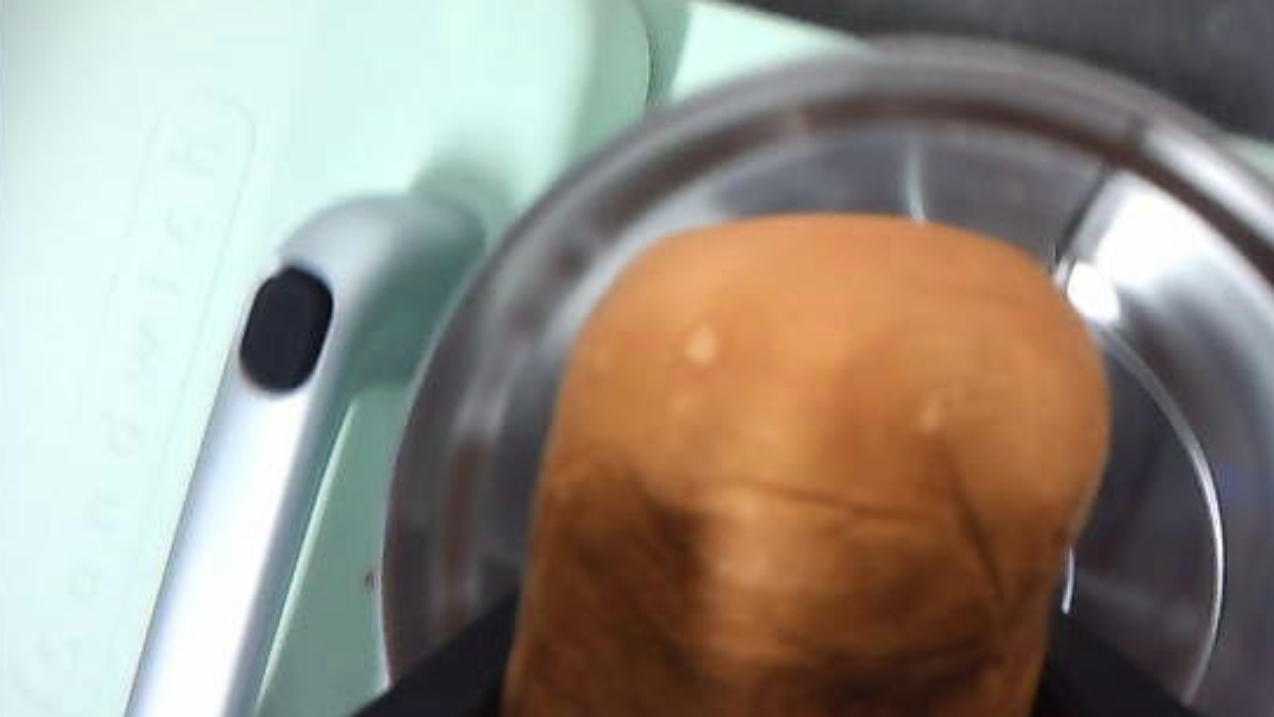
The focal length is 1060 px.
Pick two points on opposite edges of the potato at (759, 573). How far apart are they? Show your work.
Real size ~ 4.2 cm
Endpoints: (530, 536), (1052, 622)
Apparent size = sqrt((1052 - 530)**2 + (622 - 536)**2) = 529 px
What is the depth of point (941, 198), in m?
0.165
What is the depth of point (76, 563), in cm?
23.8
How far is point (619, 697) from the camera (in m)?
0.078
